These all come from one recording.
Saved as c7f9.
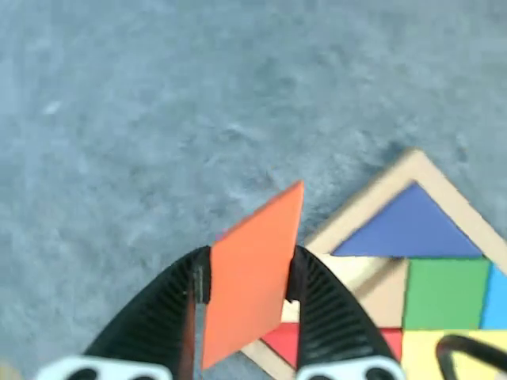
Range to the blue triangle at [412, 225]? In camera coordinates, the blue triangle at [412, 225] has a depth of 15.4cm.
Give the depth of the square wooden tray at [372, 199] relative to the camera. From the lens, the square wooden tray at [372, 199] is about 15.3cm away.
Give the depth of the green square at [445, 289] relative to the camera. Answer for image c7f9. Along the camera's viewing axis, the green square at [445, 289] is 16.0cm out.
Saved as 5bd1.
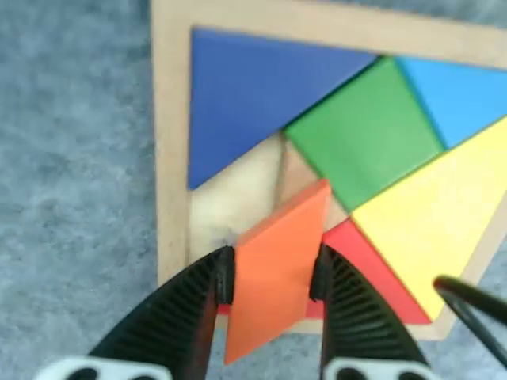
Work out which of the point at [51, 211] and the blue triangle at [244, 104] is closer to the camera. Looking at the point at [51, 211] and the blue triangle at [244, 104], the camera sits closer to the blue triangle at [244, 104].
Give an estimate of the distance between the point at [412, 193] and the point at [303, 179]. The vector from the point at [412, 193] to the point at [303, 179] has a length of 3.6cm.
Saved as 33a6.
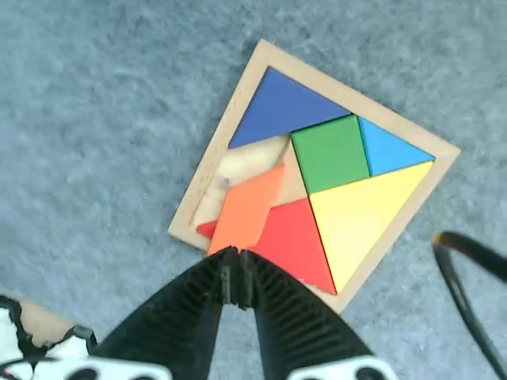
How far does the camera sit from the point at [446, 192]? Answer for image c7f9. Along the camera's viewing axis, the point at [446, 192] is 15.2cm out.
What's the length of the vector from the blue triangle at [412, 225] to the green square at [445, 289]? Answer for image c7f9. distance from the blue triangle at [412, 225] to the green square at [445, 289] is roughly 3.4cm
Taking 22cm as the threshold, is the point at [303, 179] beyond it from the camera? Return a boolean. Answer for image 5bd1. false
